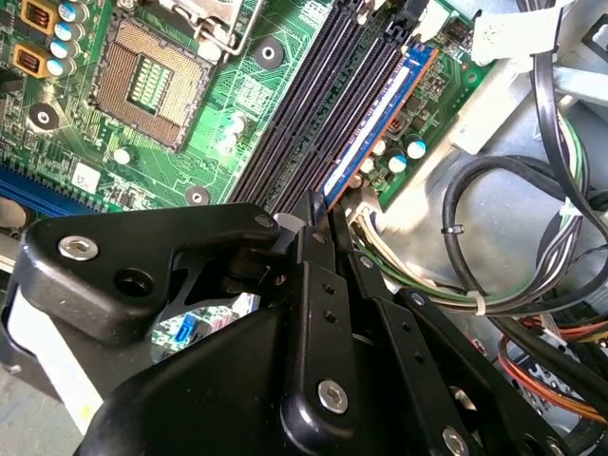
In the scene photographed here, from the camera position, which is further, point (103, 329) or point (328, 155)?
point (328, 155)

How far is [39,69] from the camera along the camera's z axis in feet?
0.49

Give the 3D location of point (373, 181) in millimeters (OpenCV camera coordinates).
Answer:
(33, -21, 174)

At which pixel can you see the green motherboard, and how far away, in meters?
(237, 124), 0.162 meters

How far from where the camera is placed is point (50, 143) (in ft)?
0.57

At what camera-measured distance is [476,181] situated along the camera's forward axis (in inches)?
7.40

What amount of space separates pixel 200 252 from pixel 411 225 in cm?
13.4

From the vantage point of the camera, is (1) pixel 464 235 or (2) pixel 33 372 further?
(1) pixel 464 235

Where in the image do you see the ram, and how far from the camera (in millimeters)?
(374,128), 149 millimeters

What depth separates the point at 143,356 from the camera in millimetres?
68

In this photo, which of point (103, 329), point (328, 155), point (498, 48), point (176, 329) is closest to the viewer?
point (103, 329)

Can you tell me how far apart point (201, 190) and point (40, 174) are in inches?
3.13

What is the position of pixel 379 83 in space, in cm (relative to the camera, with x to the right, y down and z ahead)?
(3.1, -5.8, 15.0)

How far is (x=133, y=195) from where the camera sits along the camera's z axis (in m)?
0.18

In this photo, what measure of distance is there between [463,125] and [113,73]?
0.15 meters

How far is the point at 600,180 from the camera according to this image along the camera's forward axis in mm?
175

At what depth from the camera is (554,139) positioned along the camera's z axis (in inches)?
4.90

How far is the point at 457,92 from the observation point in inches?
6.13

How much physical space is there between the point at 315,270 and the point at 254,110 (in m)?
0.09
